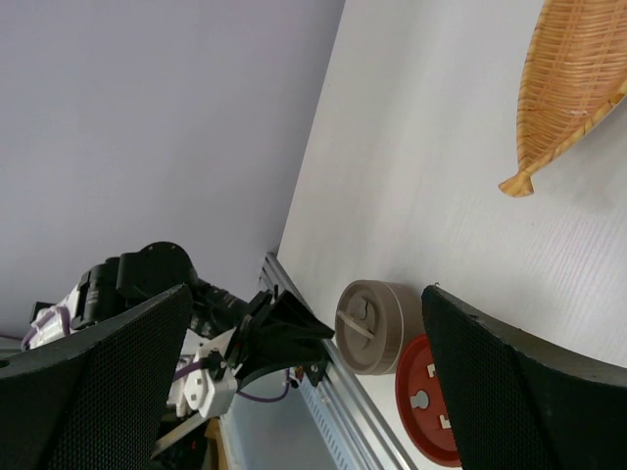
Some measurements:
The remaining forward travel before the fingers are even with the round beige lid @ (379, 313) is 13.9 centimeters.
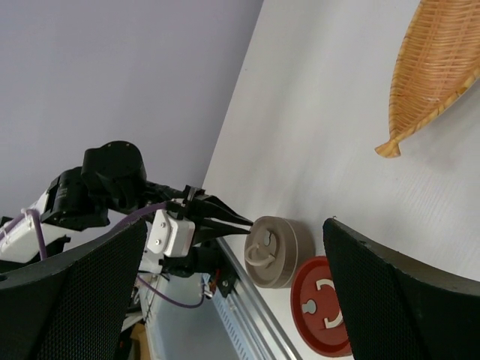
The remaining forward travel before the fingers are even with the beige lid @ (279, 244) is 13.8 centimeters.
